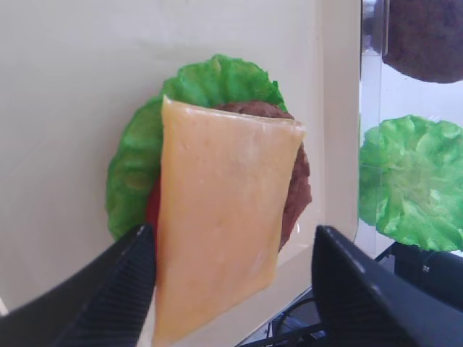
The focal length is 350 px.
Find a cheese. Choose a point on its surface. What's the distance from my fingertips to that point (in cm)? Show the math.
Where the fingertips would meet: pixel (235, 239), depth ≈ 12.1 cm
Cheese: pixel (221, 217), depth ≈ 13.1 cm
Forward = object depth − fingertip depth = 13.1 − 12.1 = 1.0 cm
Right of the fingertips ≈ -0.5 cm
Down from the fingertips ≈ -0.6 cm
Total distance = √(forward² + right² + down²) = √(1.0² + (-0.5)² + (-0.6)²) = 1.3 cm
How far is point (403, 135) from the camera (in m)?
0.286
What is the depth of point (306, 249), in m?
0.285
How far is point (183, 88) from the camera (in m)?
0.155
